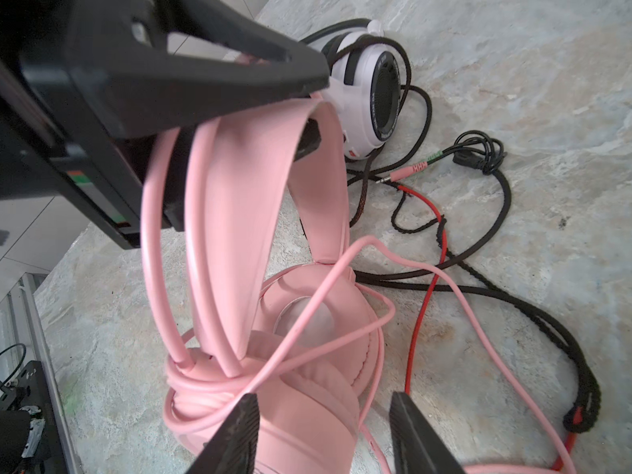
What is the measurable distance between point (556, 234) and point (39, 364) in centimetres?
61.4

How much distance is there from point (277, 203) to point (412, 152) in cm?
21.5

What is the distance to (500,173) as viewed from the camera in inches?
8.96

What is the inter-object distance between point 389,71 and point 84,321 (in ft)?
1.584

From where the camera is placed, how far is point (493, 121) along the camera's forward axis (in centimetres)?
25.5

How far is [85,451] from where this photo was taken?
0.287 metres

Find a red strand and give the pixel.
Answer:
(421,313)

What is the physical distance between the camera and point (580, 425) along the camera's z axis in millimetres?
146

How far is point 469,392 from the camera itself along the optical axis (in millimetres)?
175

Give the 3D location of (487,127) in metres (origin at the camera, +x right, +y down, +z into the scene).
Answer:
(0.160, -0.094, 0.254)

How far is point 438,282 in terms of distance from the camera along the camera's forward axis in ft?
0.699

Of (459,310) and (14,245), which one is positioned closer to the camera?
(459,310)

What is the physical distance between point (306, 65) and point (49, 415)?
0.466m

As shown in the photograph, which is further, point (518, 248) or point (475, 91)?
point (475, 91)

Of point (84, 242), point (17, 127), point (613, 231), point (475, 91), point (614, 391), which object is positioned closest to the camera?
point (17, 127)

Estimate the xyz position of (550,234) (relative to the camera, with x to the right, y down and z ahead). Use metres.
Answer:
(0.174, -0.001, 0.196)

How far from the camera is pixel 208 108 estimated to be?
3.50 inches

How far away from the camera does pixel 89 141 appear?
3.17 inches
